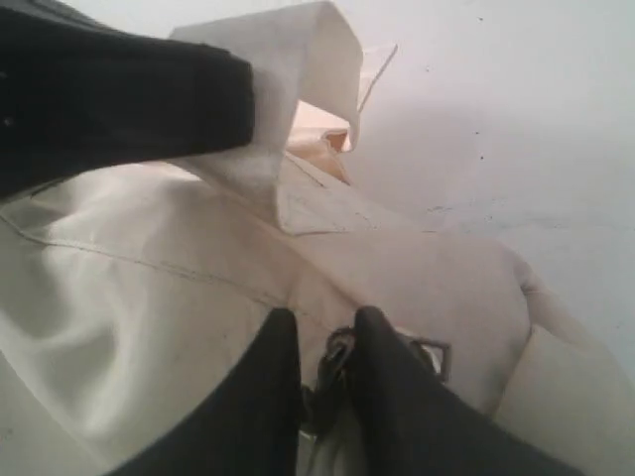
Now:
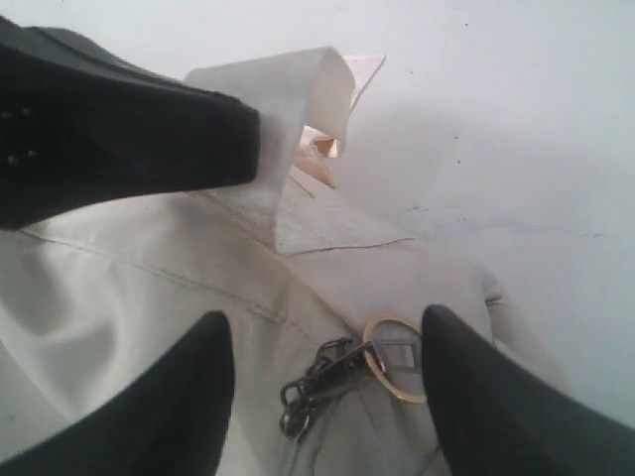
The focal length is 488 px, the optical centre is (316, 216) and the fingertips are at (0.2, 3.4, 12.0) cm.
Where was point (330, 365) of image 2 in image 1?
[347, 352]
